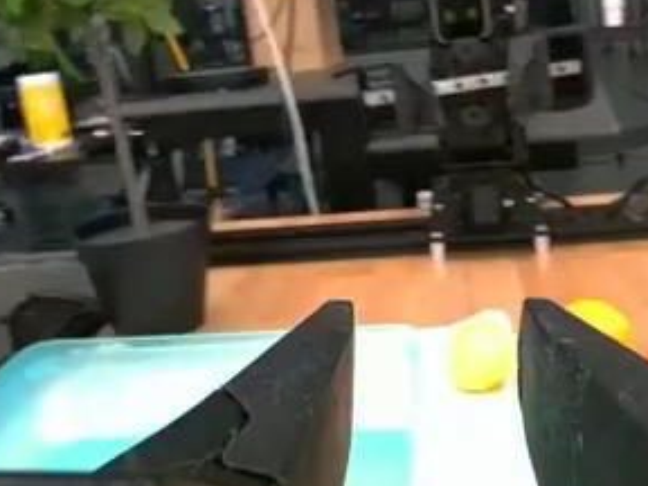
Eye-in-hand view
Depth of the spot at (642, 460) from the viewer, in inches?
2.5 in.

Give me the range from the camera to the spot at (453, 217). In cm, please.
77.4 cm.

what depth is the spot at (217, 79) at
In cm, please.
119.3 cm.

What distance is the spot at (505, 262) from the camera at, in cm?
71.3 cm.

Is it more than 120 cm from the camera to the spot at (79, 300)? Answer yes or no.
No.

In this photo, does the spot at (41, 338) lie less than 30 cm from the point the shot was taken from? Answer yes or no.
No.

